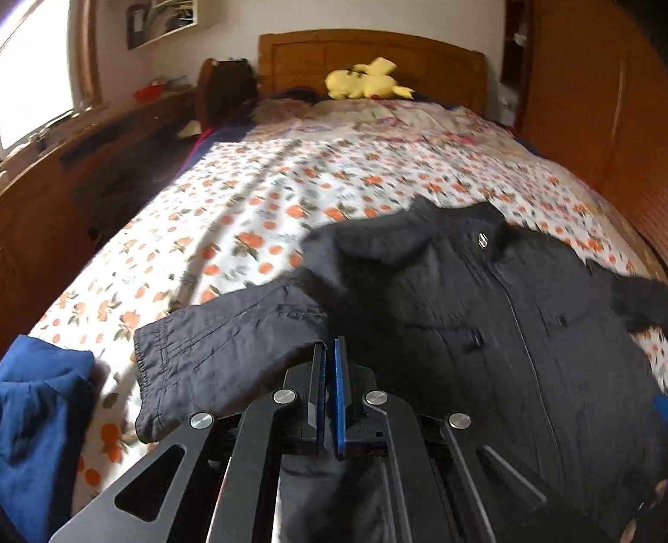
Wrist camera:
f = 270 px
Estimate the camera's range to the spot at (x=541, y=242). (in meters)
Around 0.37 m.
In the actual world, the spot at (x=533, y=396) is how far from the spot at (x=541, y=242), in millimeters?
Around 302 mm.
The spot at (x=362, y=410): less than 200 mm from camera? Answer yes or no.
Yes.
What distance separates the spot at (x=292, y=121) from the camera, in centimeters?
Around 103 cm.
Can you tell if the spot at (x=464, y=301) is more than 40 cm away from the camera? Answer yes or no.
No.
